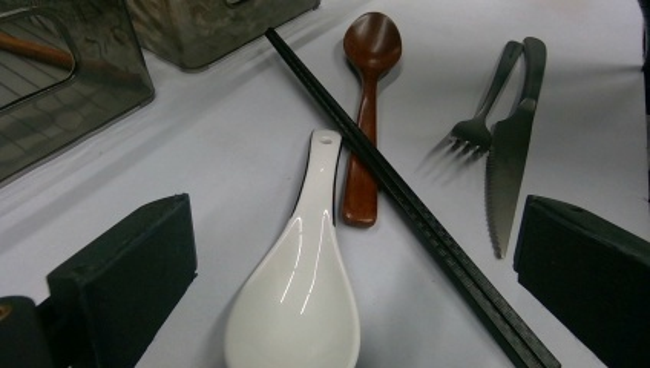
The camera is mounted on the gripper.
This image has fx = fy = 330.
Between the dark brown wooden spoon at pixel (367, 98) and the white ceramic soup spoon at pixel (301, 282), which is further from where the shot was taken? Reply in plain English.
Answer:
Comparing how far the white ceramic soup spoon at pixel (301, 282) and the dark brown wooden spoon at pixel (367, 98) are from the camera, the farther is the dark brown wooden spoon.
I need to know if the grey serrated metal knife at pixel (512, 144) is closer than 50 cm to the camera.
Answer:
yes
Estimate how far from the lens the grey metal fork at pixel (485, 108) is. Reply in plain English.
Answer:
From where the picture was taken, the grey metal fork at pixel (485, 108) is about 21.8 cm away.
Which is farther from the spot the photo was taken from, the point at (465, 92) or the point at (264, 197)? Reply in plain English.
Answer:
Comparing how far the point at (465, 92) and the point at (264, 197) are from the camera, the farther is the point at (465, 92).
